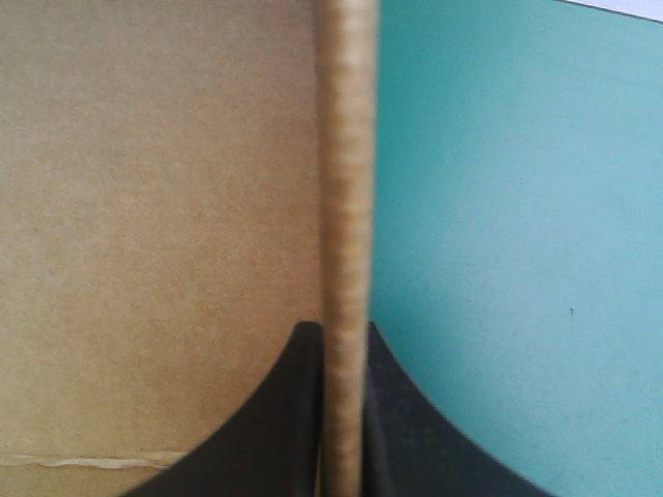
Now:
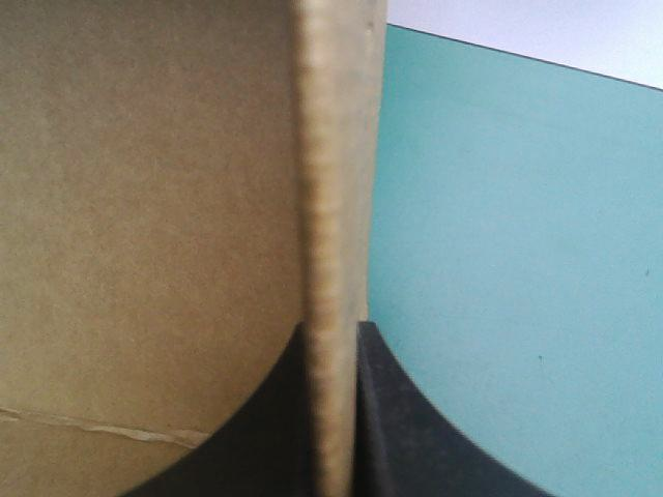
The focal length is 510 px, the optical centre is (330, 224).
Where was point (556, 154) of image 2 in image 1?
[608, 103]
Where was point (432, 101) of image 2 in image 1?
[480, 49]
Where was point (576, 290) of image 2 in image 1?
[614, 242]
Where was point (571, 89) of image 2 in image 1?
[632, 34]
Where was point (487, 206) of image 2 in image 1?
[527, 155]
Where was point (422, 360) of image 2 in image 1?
[445, 303]
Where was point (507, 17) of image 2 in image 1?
out of view
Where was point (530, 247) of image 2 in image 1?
[569, 198]
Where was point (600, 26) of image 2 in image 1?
out of view
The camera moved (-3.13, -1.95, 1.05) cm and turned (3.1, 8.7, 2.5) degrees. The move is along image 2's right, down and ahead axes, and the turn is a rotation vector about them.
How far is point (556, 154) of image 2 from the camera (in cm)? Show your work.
In image 1: (608, 103)
Lens distortion: small
Without the rotation = (608, 103) rotated by (-3.1, -8.7, -2.5) degrees = (508, 129)
Disparity in x = 508 − 556 = -48 px
Pixels from centre = 508 − 330 = 178 px
Depth = (focal length × move right − pixels from centre × move ahead) ÷ disparity = (510 × (-3.13) − 178 × 1.05) ÷ (-48) = (-1596.3 − 186.9) ÷ (-48) = -1783.2 ÷ (-48) = 37.1 cm
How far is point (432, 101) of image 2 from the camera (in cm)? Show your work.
In image 1: (480, 49)
Lens distortion: small
Without the rotation = (480, 49) rotated by (-3.1, -8.7, -2.5) degrees = (390, 80)
Disparity in x = 390 − 432 = -42 px
Pixels from centre = 390 − 330 = 60 px
Depth = (focal length × move right − pixels from centre × move ahead) ÷ disparity = (510 × (-3.13) − 60 × 1.05) ÷ (-42) = (-1596.3 − 63) ÷ (-42) = -1659.3 ÷ (-42) = 39.5 cm
